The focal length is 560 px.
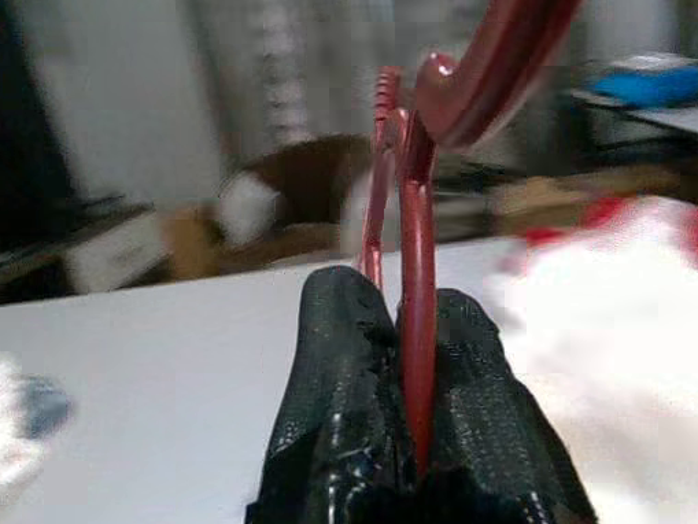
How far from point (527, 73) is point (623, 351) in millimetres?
211

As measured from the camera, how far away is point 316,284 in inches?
3.43

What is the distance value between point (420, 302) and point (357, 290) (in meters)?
0.015

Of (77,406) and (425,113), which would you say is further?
(77,406)

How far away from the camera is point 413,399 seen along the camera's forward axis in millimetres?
66

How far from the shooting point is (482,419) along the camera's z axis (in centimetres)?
6.2

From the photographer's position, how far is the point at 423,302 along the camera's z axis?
0.072 meters

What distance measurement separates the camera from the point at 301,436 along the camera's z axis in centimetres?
6.0

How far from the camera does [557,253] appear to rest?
1.381ft

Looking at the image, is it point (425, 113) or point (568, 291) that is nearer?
point (425, 113)

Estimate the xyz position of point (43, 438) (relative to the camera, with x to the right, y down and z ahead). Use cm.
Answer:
(-24.2, 14.0, 44.0)

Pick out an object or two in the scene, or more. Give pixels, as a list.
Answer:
- red hanger (413, 228)

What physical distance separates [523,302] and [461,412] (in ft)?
1.058

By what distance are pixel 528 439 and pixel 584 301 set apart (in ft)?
0.947

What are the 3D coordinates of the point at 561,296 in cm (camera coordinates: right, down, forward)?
(13.8, 2.3, 36.1)

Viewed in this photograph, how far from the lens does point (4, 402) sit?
0.443m

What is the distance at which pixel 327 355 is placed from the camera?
68 mm

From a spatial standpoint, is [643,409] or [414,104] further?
[643,409]
